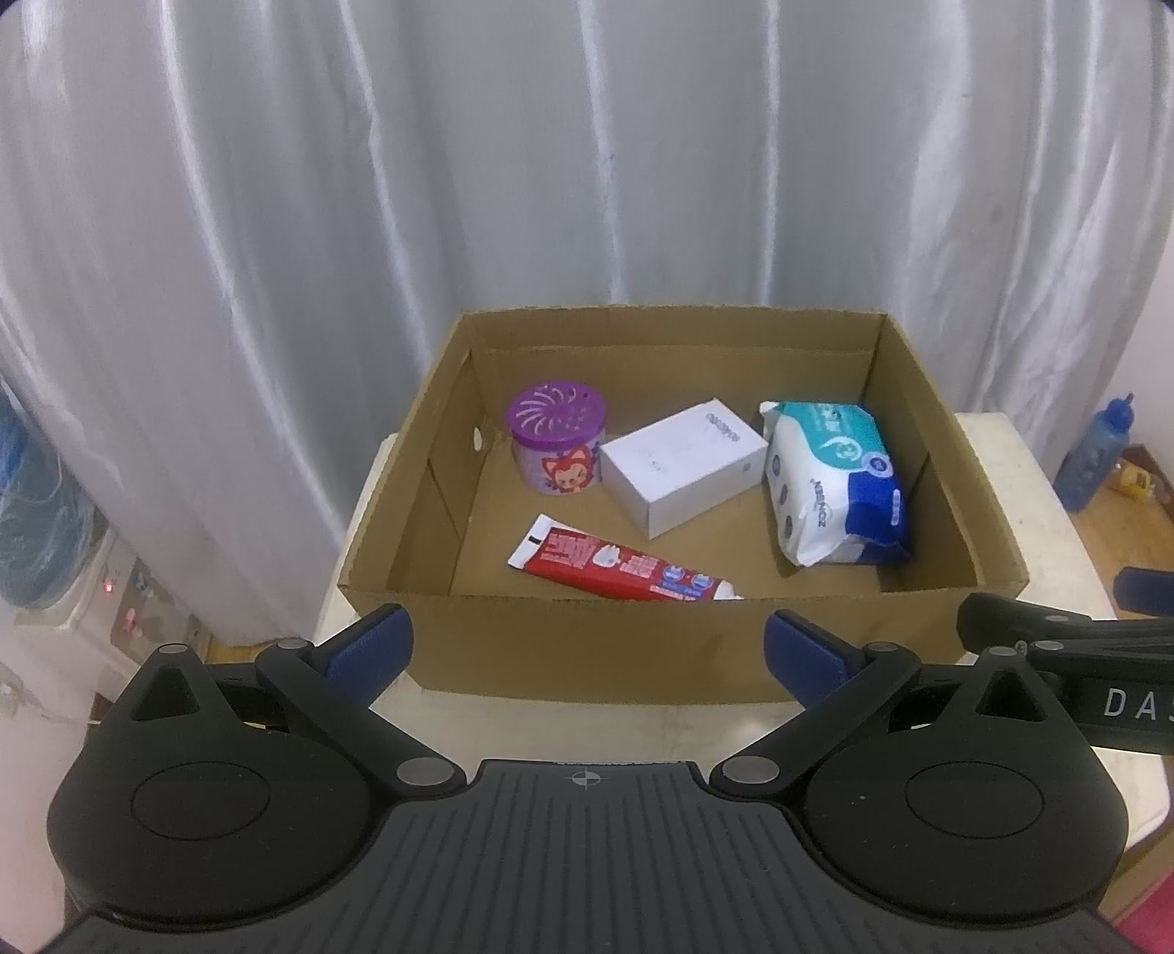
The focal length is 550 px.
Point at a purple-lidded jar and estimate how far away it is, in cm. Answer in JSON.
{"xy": [556, 419], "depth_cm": 36.7}
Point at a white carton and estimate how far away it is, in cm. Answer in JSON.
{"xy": [674, 468], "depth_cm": 34.8}
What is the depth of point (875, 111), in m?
0.36
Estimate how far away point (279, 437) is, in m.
0.50
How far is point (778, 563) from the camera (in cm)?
33.0
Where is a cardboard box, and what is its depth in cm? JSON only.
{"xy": [450, 508], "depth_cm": 34.2}
